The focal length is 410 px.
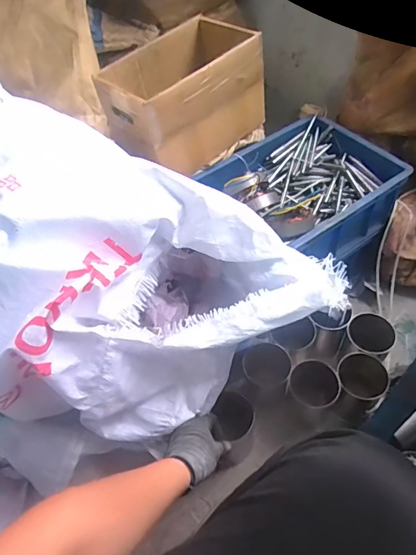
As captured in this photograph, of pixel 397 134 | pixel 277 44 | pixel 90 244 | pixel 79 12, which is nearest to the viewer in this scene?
pixel 90 244

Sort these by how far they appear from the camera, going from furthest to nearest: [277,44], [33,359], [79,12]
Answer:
[277,44]
[79,12]
[33,359]

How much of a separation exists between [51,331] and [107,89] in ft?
1.677

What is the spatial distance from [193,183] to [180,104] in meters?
0.255

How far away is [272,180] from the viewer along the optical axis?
0.965 meters

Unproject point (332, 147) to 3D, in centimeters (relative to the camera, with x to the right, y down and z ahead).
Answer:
(30.1, -31.5, 99.5)

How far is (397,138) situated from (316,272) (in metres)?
0.558

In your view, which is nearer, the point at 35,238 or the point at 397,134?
the point at 35,238

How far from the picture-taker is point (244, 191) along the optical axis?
2.831 feet

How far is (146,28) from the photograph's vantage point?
137.0 cm

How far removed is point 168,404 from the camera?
0.677 metres

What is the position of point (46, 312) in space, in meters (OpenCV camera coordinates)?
(-0.202, 0.043, 0.512)

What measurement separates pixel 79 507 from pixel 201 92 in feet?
2.376

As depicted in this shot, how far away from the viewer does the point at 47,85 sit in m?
1.270

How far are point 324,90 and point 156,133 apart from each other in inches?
34.08

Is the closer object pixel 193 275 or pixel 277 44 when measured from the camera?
pixel 193 275

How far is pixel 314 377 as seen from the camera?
2.698 feet

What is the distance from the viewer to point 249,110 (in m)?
0.942

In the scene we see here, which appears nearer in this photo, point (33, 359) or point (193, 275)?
point (33, 359)

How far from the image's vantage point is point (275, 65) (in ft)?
5.033

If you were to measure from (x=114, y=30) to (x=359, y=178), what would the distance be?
956 mm

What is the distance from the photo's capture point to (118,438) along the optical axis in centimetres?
66.5

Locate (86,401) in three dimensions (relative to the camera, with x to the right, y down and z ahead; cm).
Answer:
(-17.5, 17.9, 59.3)
